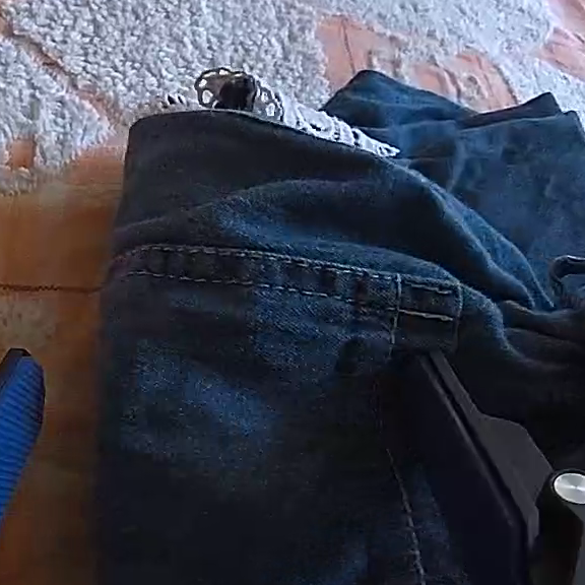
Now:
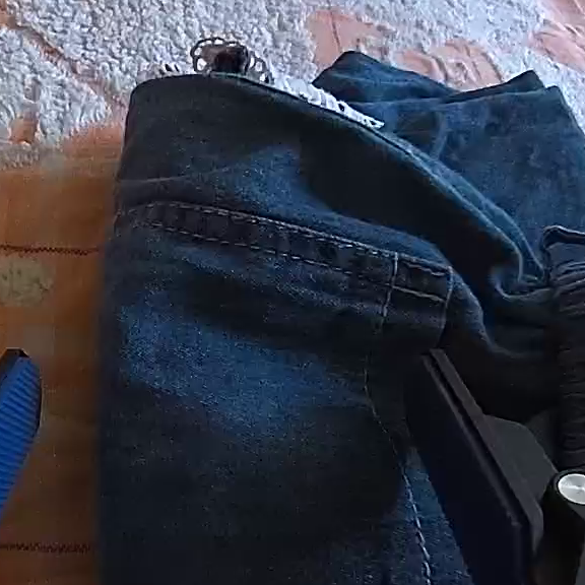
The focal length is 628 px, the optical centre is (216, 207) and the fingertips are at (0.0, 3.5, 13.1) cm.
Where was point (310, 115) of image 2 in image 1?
[320, 149]
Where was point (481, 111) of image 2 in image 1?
[499, 137]
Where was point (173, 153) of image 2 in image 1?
[175, 192]
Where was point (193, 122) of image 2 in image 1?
[195, 160]
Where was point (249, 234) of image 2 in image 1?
[241, 269]
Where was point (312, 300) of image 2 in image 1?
[314, 333]
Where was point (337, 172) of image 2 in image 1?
[347, 203]
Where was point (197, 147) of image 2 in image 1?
[200, 185]
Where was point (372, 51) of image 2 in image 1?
[385, 66]
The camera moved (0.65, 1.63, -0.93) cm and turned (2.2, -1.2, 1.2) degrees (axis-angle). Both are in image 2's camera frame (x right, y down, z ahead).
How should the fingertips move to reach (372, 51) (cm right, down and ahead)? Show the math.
Match in image 1: (385, 66)
Lens distortion: small
Without the rotation = (385, 66) rotated by (-2.2, 1.2, -1.2) degrees = (395, 87)
Parallax in y = 87 − 51 = 36 px
Pixels from centre = 87 − 207 = -120 px
Depth = (focal length × move down − pixels from centre × move ahead) / parallax = (628 × 1.63 − (-120) × (-0.93)) / 36 = (1023.64 − 111.6) / 36 = 912.04 / 36 = 25.3 cm
Right of the camera ≈ 6.5 cm
Down from the camera ≈ -6.6 cm
Offset = (right, down, depth) − fingertips = (6.5, -6.6, 25.3) − (0.0, 3.5, 13.1) = (6.5, -10.1, 12.2) cm
Between the fingers? no
